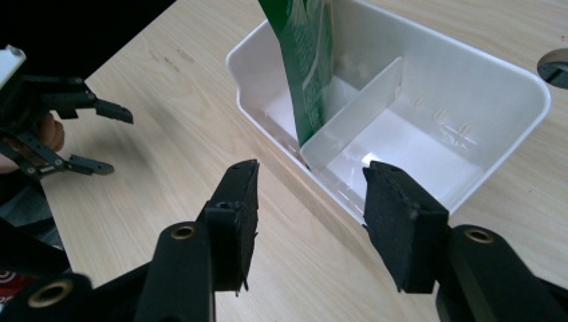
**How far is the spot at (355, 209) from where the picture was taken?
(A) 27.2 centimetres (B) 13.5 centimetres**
A

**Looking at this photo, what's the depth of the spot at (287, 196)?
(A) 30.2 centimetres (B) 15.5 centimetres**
A

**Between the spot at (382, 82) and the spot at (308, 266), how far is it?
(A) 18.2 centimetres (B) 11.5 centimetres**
A

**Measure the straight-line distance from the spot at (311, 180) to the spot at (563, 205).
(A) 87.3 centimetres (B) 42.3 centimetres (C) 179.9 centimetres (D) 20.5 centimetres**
D

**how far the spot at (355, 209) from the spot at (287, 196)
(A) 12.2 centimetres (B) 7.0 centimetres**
B

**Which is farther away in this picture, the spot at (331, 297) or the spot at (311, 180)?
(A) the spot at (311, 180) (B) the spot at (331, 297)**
A

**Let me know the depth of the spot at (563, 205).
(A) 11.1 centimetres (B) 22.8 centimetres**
B

